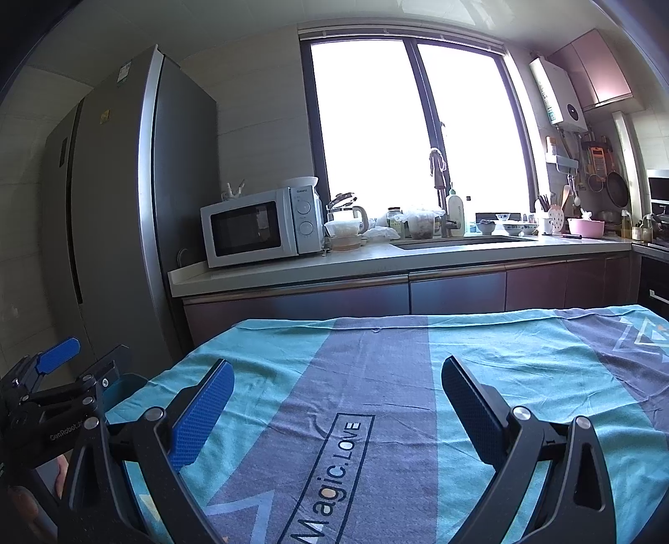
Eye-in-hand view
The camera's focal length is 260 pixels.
> Which of the tablecloth at [401, 364] and the spot at [335, 95] is at the front, depth-wise?
tablecloth at [401, 364]
> how far away is the spot at [116, 285] from the camera in this shot
Measure in centimeters. Number only.
64.2
> how far away is the tablecloth at [401, 364] from the spot at [378, 427]
Measure in centimeters. Number only.
12.2
